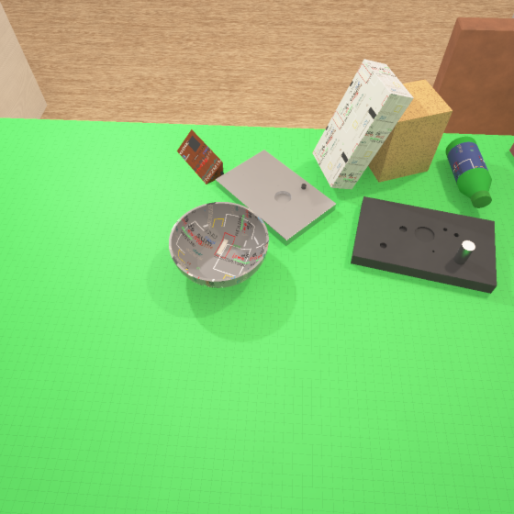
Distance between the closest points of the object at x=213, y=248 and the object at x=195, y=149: 11 cm
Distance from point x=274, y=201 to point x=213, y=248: 14 cm
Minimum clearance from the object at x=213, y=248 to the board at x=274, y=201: 3 cm
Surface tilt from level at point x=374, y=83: 68°
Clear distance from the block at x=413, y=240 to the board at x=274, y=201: 4 cm
